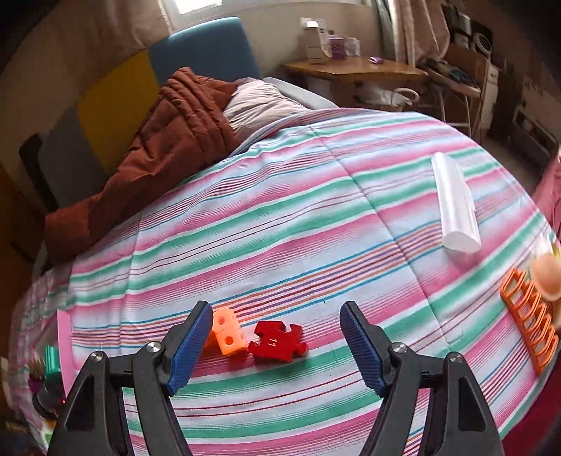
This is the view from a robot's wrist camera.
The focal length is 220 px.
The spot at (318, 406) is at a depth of 134 mm.
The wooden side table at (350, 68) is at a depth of 562 mm.
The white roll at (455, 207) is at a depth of 174 mm.
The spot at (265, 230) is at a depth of 246 mm.
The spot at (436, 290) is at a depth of 162 mm.
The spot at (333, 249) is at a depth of 214 mm.
